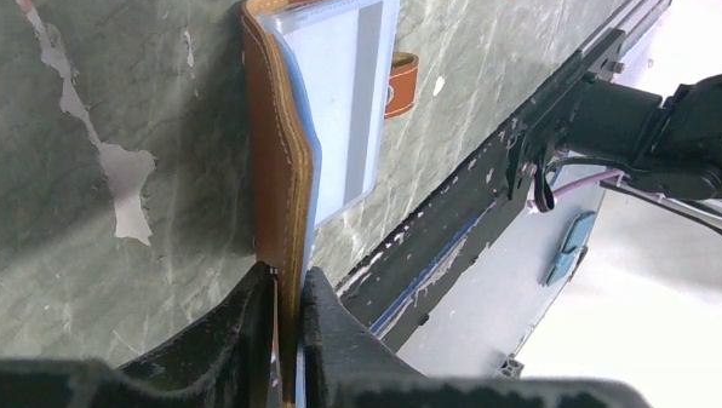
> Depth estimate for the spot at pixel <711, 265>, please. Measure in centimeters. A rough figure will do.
88
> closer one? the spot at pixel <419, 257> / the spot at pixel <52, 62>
spot at pixel <52, 62>
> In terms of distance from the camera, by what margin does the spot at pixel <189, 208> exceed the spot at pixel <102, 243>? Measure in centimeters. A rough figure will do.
2
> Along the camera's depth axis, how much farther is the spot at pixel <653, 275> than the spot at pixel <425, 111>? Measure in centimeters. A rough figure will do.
67
